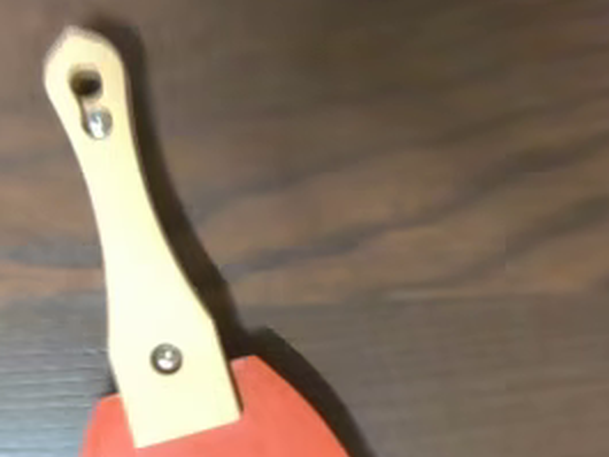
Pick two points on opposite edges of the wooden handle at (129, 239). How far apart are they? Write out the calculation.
True span ≈ 12.9 cm
Endpoints: (65, 30), (190, 433)
Span in the image = √((190 - 65)² + (433 - 30)²) = 422 px
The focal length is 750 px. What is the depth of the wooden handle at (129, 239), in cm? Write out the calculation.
Distance from the camera = focal length · true span / span in the image = 750 · 12.9 / 422 = 22.9 cm
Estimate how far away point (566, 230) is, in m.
0.234
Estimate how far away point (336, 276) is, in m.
0.239
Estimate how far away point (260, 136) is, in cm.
24.0
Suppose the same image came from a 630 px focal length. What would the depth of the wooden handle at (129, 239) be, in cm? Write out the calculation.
Distance from the camera = focal length · true span / span in the image = 630 · 12.9 / 422 = 19.3 cm
